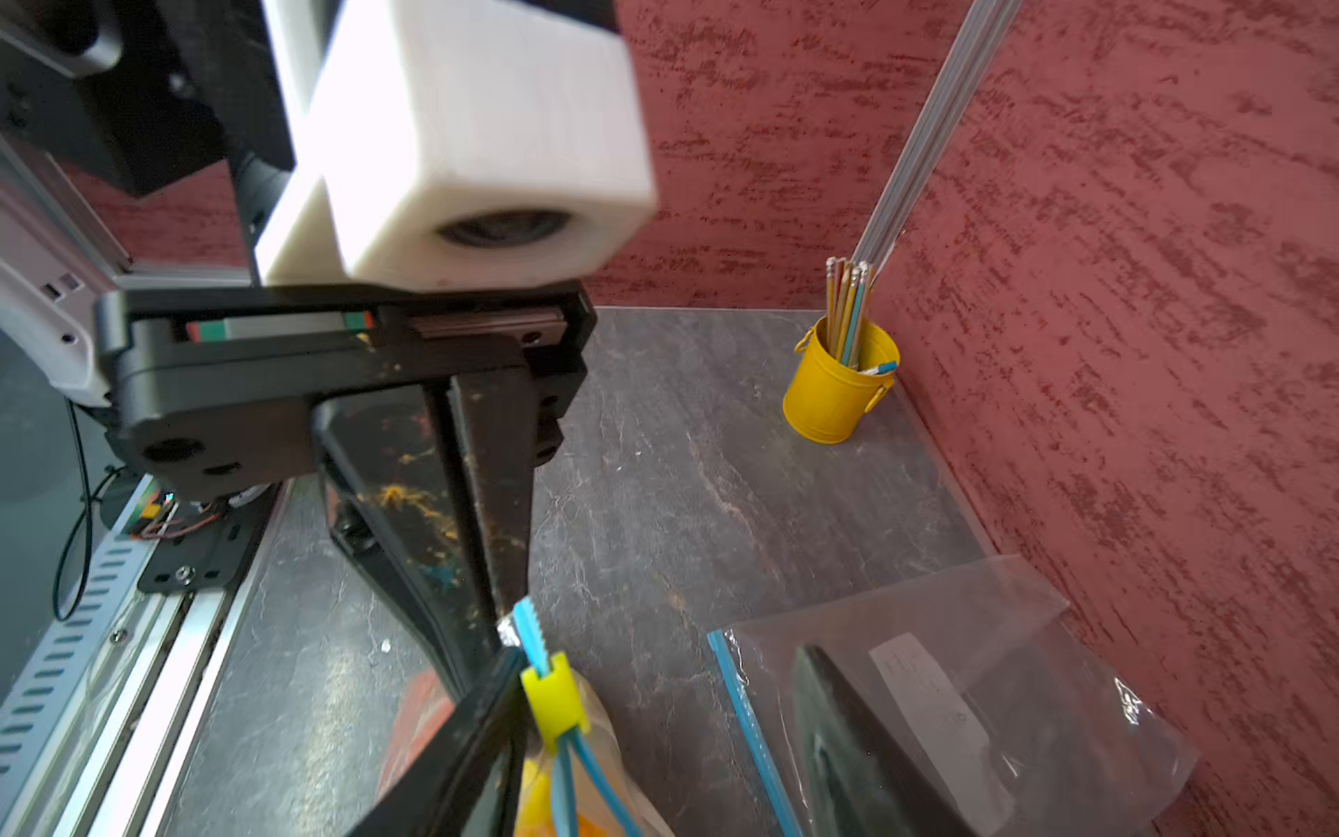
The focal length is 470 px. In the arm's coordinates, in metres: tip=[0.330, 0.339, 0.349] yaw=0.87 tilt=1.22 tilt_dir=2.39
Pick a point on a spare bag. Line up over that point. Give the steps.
Spare bag: pixel (942, 689)
Spot straight below the gripper: (589, 819)
Gap right in the picture ≈ 0.303 m
Gap up in the picture ≈ 0.089 m
Picture right, in the arm's axes = (cos(yaw), sin(yaw)) = (cos(0.87), sin(0.87)) = (0.645, 0.764)
Picture up, in the arm's axes = (-sin(yaw), cos(yaw)) = (-0.764, 0.645)
Move = gap right × picture right + gap up × picture up = 0.303 × (0.645, 0.764) + 0.089 × (-0.764, 0.645) = (0.127, 0.289) m
New position = tip + move = (0.330, 0.339) + (0.127, 0.289) = (0.457, 0.628) m
Distance to move = √(0.127² + 0.289²) = 0.316 m
Lined up already (within 0.02 m)? 0.316 ≥ 0.02, so no
